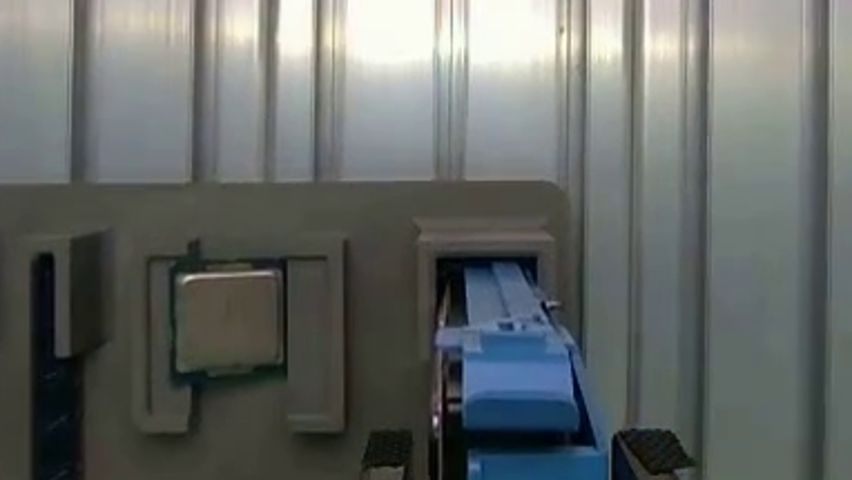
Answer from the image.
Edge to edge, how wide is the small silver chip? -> about 3.2 centimetres
